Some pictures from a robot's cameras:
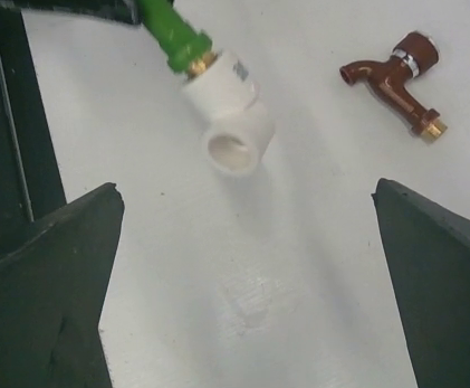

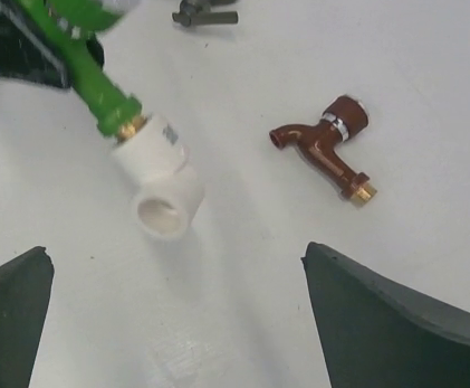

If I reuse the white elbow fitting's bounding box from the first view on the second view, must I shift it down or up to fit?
down
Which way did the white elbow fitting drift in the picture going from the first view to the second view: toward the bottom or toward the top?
toward the bottom
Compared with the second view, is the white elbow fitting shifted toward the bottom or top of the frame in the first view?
top
